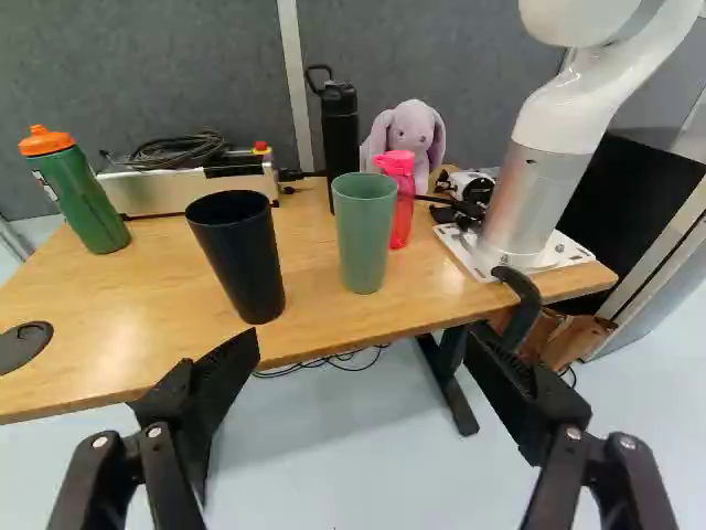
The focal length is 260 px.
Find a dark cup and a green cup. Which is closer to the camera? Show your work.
Dark cup: pixel (232, 225), depth ≈ 26.6 cm
Green cup: pixel (364, 267), depth ≈ 38.5 cm
Depths: 26.6 < 38.5
Closer: dark cup
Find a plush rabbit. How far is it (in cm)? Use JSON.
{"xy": [413, 127], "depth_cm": 59.1}
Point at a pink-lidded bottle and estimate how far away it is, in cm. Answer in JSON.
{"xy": [395, 165], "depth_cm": 42.6}
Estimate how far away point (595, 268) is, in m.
0.478
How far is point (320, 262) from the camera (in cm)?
48.9
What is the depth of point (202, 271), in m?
0.465
